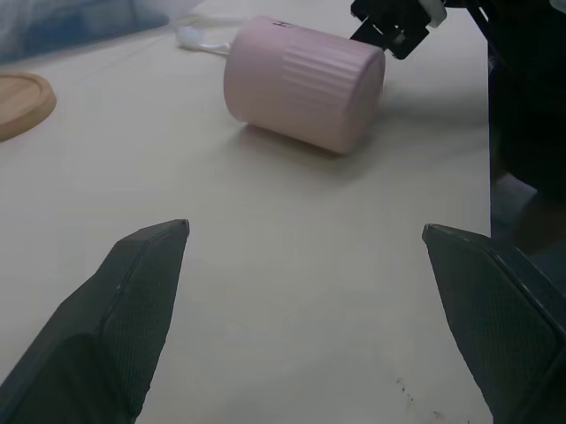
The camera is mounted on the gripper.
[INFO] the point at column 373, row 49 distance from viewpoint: 9 inches.
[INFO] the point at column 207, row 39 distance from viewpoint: 18 inches.
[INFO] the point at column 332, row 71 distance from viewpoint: 9 inches.
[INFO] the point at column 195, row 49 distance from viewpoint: 18 inches.
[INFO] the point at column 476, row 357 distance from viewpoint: 3 inches.
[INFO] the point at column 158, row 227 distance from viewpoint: 4 inches.
